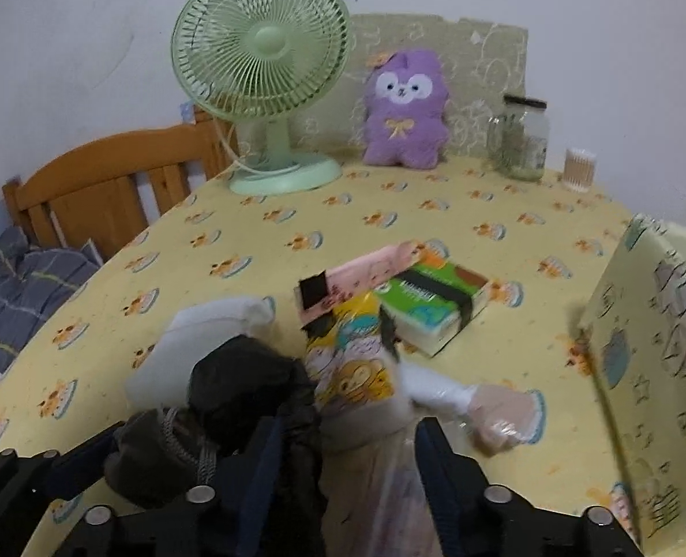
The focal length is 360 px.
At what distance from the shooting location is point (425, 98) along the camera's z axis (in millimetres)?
503

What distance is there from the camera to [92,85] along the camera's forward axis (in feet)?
2.051

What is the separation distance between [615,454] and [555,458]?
40 mm

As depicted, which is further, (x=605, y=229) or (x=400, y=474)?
(x=605, y=229)

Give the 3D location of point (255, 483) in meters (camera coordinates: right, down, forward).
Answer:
(-0.023, 0.051, 0.077)

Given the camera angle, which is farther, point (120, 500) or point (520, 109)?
point (520, 109)

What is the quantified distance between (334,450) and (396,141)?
487 mm

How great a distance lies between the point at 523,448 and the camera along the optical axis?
0.145 metres

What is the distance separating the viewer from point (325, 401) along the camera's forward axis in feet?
0.495

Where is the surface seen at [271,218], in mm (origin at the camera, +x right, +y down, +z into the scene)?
(-81, -71, 400)

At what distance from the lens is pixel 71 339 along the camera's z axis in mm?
241

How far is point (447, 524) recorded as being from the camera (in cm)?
6.7

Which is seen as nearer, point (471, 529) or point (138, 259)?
point (471, 529)

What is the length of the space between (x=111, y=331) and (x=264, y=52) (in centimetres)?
32.4

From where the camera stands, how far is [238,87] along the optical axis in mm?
358

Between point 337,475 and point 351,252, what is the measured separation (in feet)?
0.683

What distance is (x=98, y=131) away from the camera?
0.693 metres
